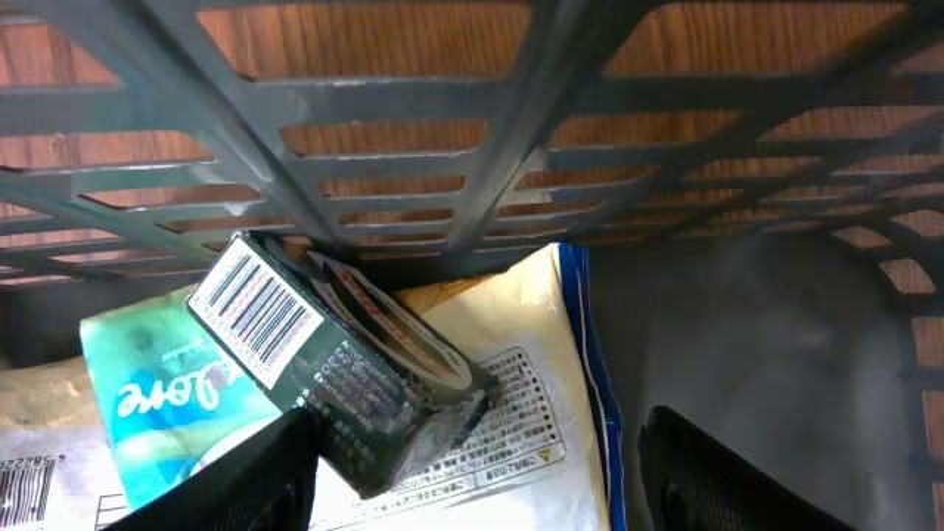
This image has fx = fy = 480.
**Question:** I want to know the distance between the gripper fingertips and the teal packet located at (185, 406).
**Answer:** 7.4 cm

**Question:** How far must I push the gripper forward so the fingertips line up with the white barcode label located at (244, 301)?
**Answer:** 2.1 cm

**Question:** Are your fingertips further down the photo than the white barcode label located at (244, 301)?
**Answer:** Yes

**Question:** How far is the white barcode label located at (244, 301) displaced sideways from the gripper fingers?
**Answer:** Left: 5.1 cm

